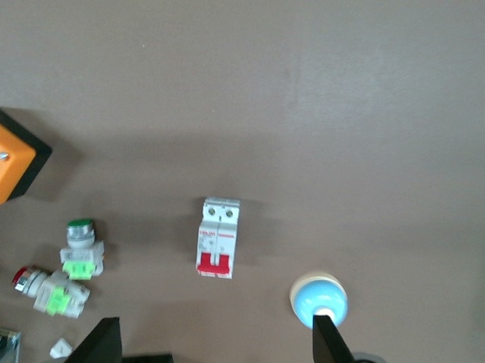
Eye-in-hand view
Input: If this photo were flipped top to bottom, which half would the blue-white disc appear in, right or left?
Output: right
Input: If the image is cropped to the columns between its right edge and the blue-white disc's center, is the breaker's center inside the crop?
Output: no
